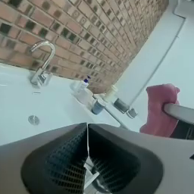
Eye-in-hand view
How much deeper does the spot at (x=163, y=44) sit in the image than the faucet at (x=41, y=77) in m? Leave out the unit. 0.90
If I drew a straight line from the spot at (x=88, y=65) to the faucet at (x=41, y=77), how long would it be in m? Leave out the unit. 0.49
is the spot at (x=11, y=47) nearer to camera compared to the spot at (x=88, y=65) yes
